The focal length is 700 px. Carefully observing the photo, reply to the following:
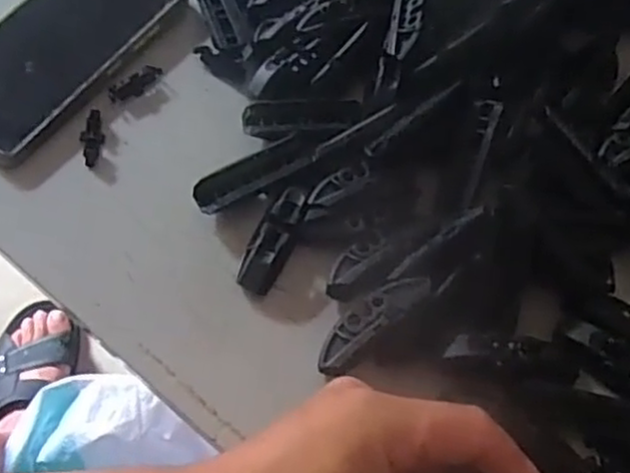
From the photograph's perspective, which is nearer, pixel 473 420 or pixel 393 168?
pixel 473 420

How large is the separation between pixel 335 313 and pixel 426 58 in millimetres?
161

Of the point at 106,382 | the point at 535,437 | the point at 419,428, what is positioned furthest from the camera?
the point at 106,382

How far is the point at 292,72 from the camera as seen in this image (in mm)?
414

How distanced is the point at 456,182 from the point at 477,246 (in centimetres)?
4.0

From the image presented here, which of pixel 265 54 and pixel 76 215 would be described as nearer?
pixel 76 215

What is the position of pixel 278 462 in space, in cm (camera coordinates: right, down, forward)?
(-1.4, 8.6, 27.2)

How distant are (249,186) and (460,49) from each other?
15.3 cm

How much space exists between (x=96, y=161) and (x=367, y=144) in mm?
156

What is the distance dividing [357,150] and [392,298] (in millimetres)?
88

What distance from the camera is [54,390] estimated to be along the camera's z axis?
50.5 cm

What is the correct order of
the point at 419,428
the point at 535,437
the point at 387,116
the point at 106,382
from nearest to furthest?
the point at 419,428 < the point at 535,437 < the point at 387,116 < the point at 106,382

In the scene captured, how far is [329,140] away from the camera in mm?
401

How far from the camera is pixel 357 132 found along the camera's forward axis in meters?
0.405

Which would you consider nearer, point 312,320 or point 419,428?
point 419,428

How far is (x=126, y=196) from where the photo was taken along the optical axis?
1.269 ft

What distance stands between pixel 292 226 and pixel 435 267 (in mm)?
77

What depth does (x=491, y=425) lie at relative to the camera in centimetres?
29.2

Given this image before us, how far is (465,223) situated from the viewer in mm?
389

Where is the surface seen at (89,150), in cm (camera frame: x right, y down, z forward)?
(-13.0, -5.0, 38.8)

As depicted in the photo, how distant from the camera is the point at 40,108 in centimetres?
38.3

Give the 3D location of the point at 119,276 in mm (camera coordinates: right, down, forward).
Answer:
(-107, 22, 372)

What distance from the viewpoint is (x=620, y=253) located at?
0.415 metres
